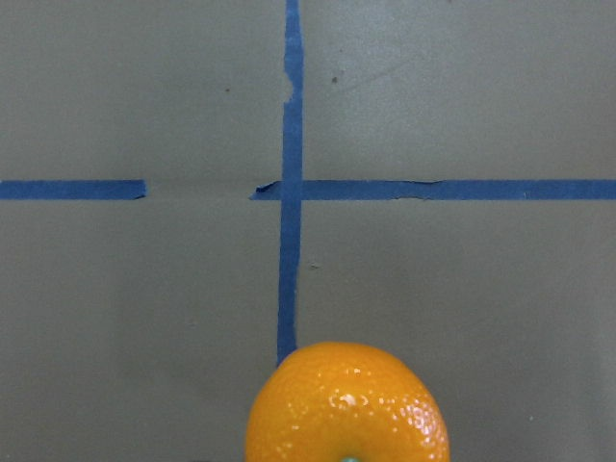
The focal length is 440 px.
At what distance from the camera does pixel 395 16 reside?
234mm

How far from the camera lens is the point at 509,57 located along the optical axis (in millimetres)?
228

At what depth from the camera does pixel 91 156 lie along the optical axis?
0.226 meters

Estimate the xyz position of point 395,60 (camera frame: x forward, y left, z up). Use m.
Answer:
(0.229, -0.044, 0.087)

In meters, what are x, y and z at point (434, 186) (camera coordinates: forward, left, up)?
(0.218, -0.061, 0.021)

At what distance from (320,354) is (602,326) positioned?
135 millimetres

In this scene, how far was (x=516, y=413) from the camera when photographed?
0.657ft

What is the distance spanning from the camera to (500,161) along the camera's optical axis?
0.719ft

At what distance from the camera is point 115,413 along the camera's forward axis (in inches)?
8.09

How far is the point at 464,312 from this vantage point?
20.8cm

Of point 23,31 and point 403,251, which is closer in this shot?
point 403,251

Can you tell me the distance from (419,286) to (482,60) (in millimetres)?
121

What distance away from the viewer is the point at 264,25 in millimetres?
235

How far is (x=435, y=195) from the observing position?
21.7cm

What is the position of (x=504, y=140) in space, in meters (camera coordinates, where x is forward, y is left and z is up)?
(0.221, -0.097, 0.044)

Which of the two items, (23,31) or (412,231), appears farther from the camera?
(23,31)

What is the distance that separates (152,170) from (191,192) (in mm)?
23

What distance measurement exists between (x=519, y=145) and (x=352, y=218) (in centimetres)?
9.0

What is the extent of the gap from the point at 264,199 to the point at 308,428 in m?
0.108

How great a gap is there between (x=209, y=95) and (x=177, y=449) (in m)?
0.171
